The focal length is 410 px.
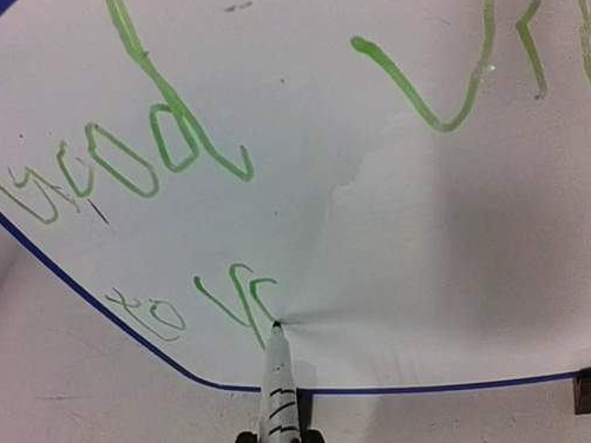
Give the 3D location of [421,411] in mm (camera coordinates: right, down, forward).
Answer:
(67, 99, 191)

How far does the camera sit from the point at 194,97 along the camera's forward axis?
7.9 centimetres

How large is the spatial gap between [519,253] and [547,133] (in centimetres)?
4.1

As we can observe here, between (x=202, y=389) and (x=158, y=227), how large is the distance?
0.567 ft

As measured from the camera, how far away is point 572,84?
62 millimetres

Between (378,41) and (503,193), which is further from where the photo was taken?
(503,193)

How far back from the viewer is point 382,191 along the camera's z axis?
0.09 m

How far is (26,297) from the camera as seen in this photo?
1.257ft

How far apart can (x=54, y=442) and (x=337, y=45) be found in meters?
0.37

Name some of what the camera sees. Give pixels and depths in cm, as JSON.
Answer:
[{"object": "white marker", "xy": [280, 412], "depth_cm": 9.7}]

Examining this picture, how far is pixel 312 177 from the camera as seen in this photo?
9.1 centimetres

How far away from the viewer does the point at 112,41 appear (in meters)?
0.07

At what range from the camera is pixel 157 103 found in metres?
0.08

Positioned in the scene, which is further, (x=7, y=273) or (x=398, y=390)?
(x=7, y=273)

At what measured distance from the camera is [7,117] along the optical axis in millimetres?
88

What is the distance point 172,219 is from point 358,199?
2.03 inches

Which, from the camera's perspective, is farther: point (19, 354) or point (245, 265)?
point (19, 354)

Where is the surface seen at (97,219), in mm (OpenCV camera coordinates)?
(-61, -1, 116)
